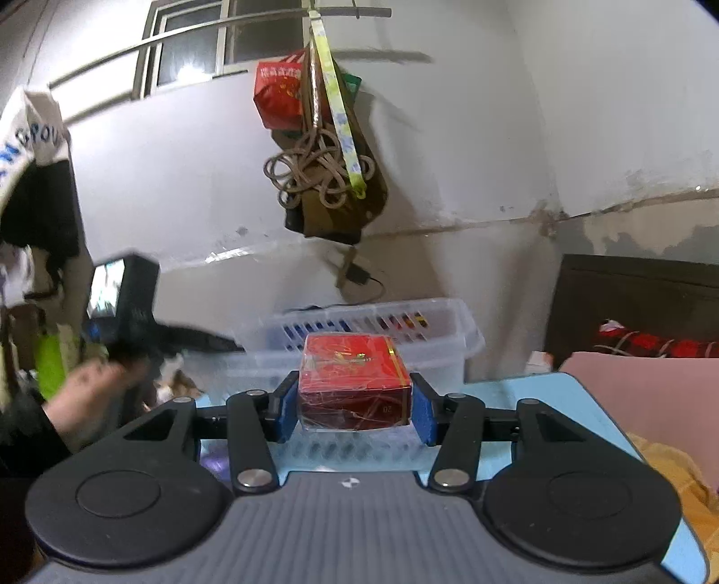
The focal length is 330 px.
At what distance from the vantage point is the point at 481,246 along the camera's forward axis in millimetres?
1098

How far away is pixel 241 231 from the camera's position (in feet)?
3.296

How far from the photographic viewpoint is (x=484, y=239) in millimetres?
1096

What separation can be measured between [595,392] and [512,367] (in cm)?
55.8

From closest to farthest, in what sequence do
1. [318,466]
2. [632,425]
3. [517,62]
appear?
[318,466] → [632,425] → [517,62]

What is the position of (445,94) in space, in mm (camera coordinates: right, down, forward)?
(318, -756, 1013)

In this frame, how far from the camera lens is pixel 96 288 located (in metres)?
0.226

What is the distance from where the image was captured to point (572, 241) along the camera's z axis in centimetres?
106.6

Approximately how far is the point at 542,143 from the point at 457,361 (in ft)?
4.148

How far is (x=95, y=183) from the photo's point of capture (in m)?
0.908

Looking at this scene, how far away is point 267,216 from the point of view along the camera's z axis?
100.9cm

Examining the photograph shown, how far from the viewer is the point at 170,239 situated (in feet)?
3.211

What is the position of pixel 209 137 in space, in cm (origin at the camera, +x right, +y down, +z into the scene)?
(-49.5, -55.7, 94.9)

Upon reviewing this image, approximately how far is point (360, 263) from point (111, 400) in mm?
869

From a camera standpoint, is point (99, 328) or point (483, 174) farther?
point (483, 174)

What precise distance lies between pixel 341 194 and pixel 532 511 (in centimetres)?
80.0

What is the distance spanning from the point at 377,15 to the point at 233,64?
21.95 inches

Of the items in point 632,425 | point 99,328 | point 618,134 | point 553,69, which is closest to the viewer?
point 99,328

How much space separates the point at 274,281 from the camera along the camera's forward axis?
1.035m

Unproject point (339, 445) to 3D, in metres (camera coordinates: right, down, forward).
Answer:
(-0.015, 0.127, 0.279)

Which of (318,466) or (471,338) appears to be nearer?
(471,338)

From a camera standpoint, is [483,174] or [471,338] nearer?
[471,338]

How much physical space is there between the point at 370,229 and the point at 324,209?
11.01 inches
